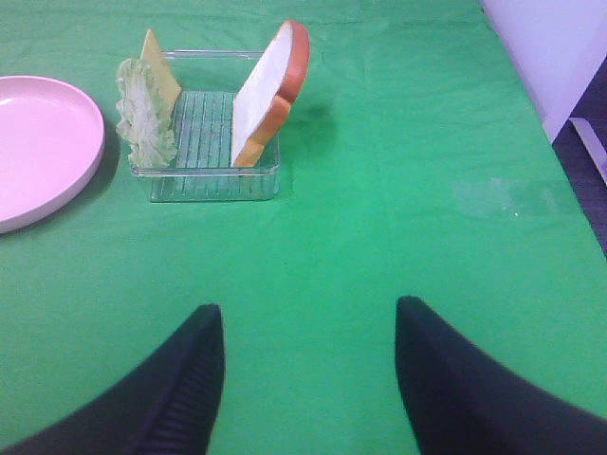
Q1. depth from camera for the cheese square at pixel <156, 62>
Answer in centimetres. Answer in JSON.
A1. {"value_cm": 51.3}

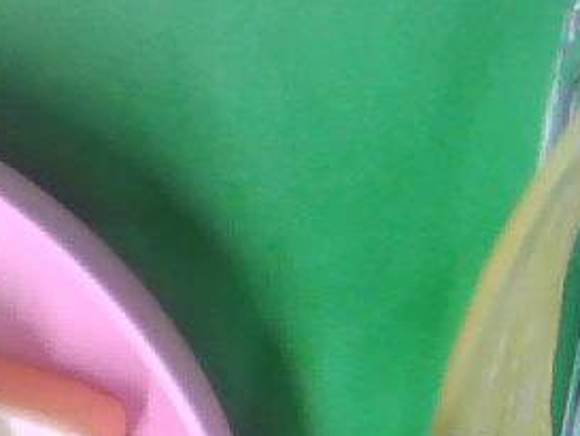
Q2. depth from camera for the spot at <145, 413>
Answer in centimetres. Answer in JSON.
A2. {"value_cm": 22.8}

